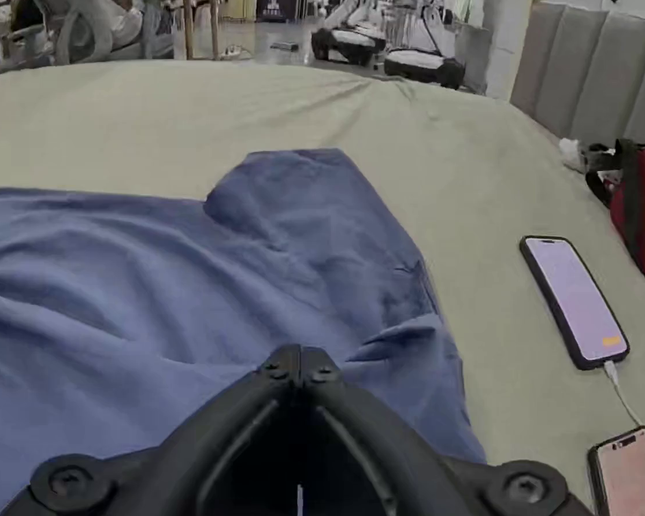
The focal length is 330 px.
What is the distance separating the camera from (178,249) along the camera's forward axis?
247mm

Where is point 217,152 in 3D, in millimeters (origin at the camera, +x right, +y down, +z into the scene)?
(-133, -130, 385)

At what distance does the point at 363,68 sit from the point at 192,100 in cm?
315.9

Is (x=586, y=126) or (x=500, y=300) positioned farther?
(x=586, y=126)

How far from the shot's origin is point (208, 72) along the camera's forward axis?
689mm

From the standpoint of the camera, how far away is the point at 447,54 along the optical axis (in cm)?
235.6

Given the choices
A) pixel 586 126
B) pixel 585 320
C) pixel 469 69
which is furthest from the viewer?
pixel 469 69

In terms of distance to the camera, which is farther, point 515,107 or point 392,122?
point 515,107

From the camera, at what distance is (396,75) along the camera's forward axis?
244.9 cm

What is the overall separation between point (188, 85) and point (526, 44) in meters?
0.935

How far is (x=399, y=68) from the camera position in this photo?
2384 millimetres

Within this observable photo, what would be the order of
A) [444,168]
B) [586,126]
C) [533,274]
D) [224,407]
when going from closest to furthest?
[224,407] < [533,274] < [444,168] < [586,126]

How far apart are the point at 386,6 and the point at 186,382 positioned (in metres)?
3.980

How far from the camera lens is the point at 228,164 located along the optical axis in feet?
1.202

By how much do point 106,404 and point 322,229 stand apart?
0.212 metres

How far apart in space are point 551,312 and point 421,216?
0.541 feet

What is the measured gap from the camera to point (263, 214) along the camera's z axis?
0.291 meters

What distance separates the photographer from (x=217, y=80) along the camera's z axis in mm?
638

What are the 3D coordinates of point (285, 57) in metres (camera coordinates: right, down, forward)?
(-0.394, -2.188, 3.134)

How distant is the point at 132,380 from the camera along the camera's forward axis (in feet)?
0.552

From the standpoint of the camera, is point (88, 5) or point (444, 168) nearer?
point (444, 168)

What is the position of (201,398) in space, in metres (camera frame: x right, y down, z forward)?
(-0.067, 0.082, 0.172)

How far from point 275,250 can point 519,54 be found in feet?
3.261
